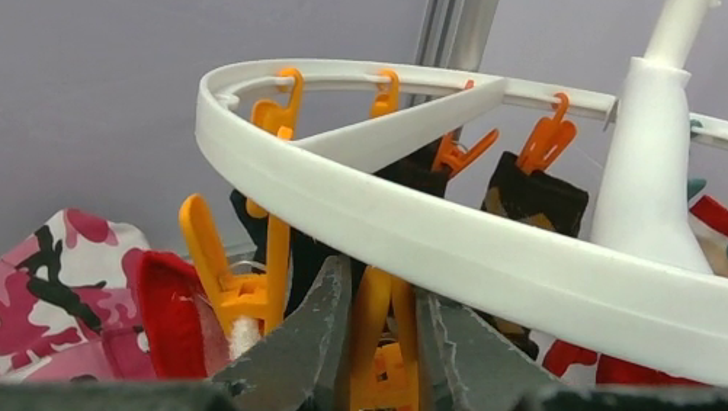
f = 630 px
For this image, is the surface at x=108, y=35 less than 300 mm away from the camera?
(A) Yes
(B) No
(B)

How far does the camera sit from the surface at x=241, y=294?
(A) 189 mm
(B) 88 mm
(A)

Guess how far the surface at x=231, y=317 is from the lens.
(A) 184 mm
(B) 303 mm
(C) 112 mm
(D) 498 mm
(A)

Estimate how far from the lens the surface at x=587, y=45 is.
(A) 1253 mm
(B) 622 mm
(B)

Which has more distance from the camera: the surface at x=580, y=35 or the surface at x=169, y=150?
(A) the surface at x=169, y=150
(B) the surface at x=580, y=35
(A)

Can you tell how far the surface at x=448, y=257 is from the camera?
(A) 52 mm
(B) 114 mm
(B)

